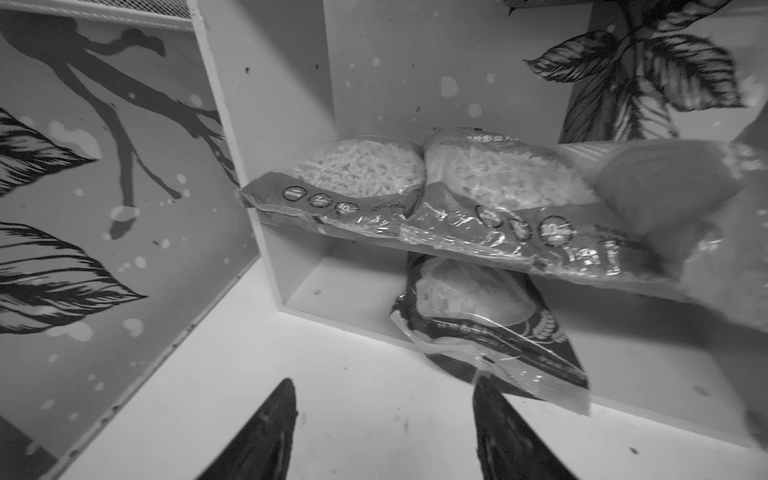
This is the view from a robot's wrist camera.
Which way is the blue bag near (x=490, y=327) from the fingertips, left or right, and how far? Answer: It comes to 105 mm to the right.
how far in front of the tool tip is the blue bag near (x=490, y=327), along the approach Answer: The blue bag near (x=490, y=327) is 130 mm ahead.
